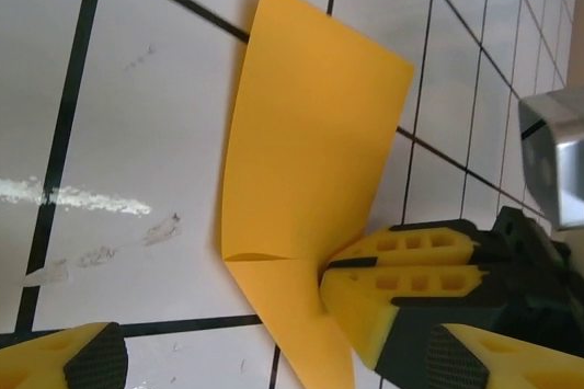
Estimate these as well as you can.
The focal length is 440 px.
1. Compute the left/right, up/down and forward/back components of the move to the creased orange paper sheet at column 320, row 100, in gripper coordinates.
Right by 0.019 m / up by 0.024 m / forward by 0.109 m
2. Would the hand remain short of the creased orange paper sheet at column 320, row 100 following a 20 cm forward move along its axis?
Nope
